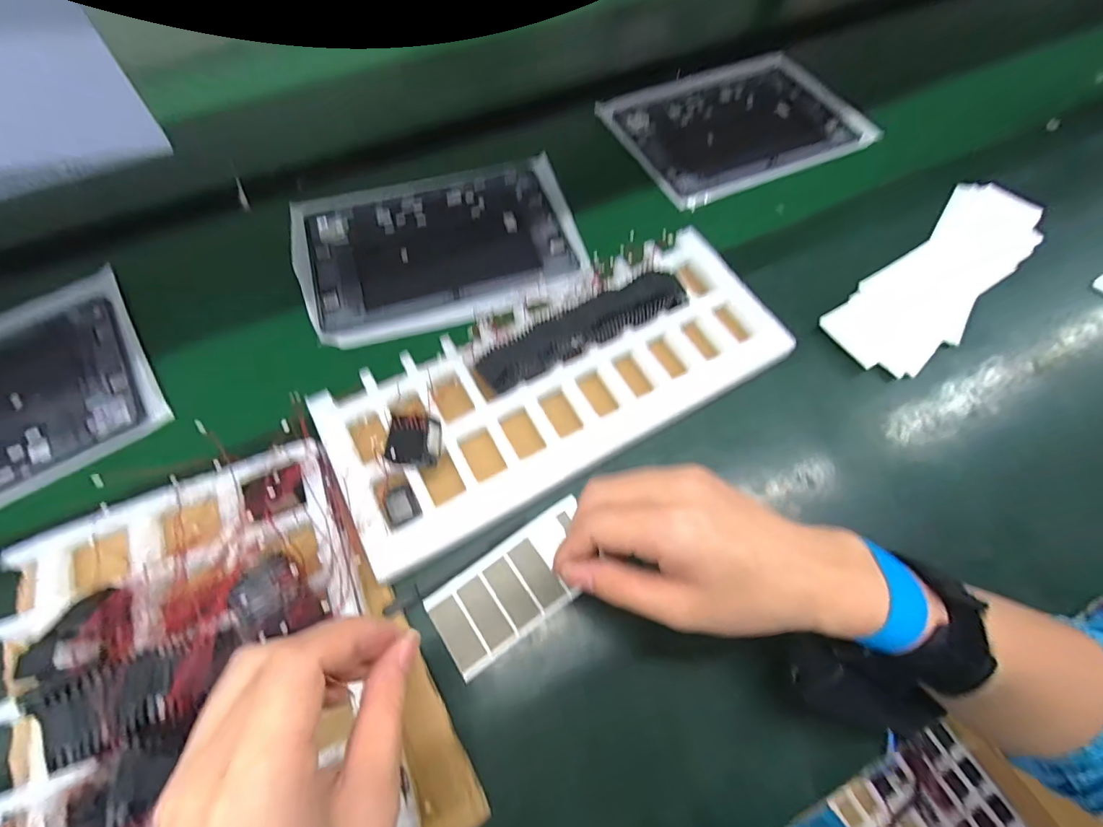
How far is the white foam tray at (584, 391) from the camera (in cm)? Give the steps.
Edges: (344, 499), (738, 278)
Actual span ≈ 37.1 cm
Span in pixels = √((738 - 344)² + (499 - 278)²) = 452 px
Focal length ≈ 470 px
Distance = focal length × actual span / span in pixels = 470 × 37.1 / 452 = 38.6 cm
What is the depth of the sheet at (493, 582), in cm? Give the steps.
Edges: (429, 618), (576, 504)
Actual span ≈ 13.1 cm
Span in pixels = √((576 - 429)² + (618 - 504)²) = 186 px
Distance = focal length × actual span / span in pixels = 470 × 13.1 / 186 = 33.1 cm
